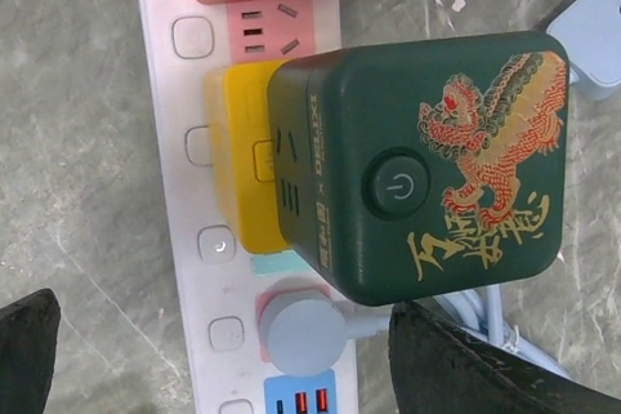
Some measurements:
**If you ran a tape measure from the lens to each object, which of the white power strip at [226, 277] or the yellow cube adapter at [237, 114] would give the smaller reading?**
The yellow cube adapter

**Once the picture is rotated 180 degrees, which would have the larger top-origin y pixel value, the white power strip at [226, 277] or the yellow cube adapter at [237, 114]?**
The yellow cube adapter

